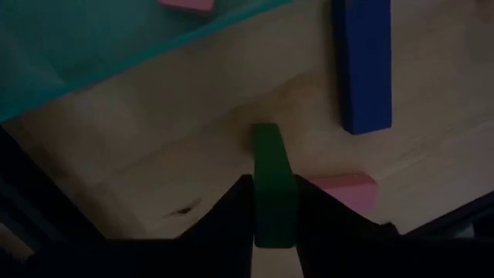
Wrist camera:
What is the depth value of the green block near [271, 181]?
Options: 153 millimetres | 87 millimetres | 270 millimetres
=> 87 millimetres
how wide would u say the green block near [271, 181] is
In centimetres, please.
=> 1.5 centimetres
